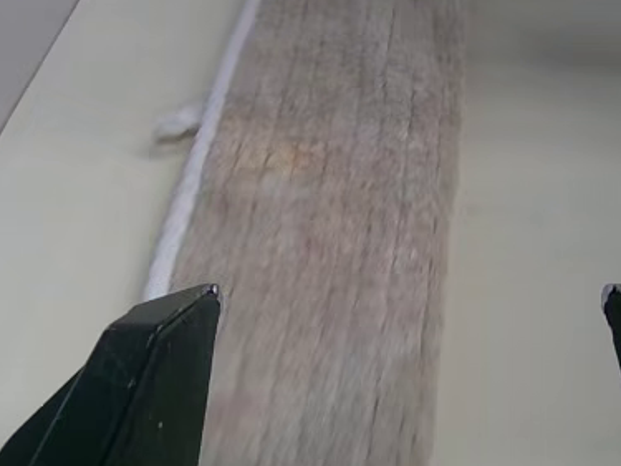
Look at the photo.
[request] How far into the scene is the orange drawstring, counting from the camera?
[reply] Can't see any orange drawstring.
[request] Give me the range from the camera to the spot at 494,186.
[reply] Approx. 25.3 cm.
